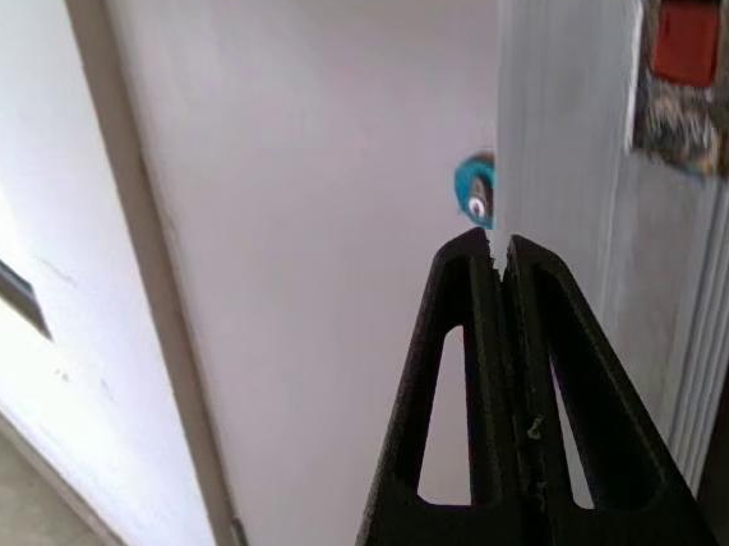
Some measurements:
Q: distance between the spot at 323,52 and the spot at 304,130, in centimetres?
About 7.6 cm, straight-line.
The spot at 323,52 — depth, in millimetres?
Approximately 581 mm.
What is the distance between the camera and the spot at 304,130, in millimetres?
Somewhere near 641 mm.
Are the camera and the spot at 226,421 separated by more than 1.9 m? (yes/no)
no
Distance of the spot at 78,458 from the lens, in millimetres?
1648 mm, roughly.
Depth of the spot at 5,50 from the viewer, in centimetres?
94.7 cm from the camera.
